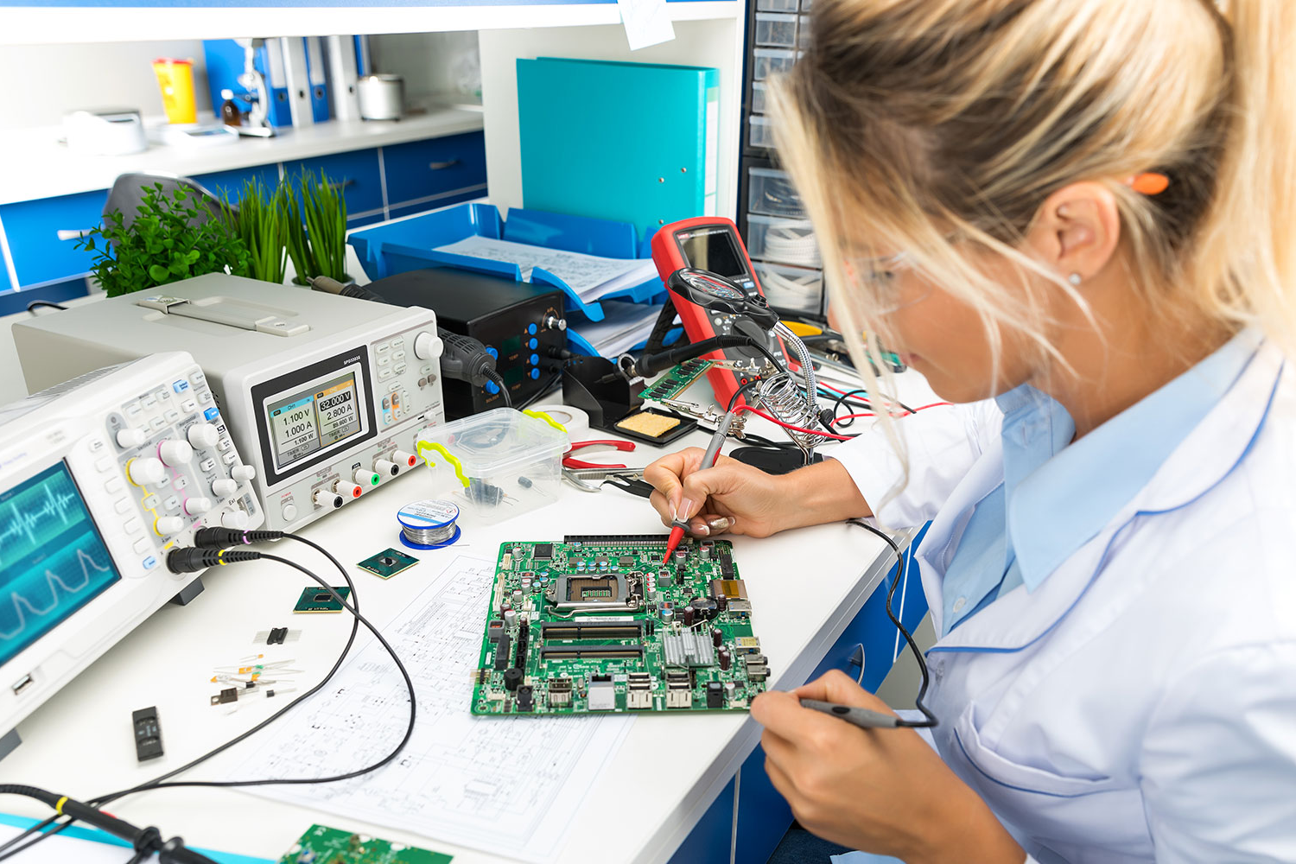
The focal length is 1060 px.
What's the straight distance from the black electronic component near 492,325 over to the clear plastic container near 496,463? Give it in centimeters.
16.8

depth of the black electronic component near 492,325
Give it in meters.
0.974

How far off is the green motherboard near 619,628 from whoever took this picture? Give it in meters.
0.714

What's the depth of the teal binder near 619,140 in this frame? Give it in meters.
1.248

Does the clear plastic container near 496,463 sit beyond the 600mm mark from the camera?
Yes

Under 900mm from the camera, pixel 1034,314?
Yes

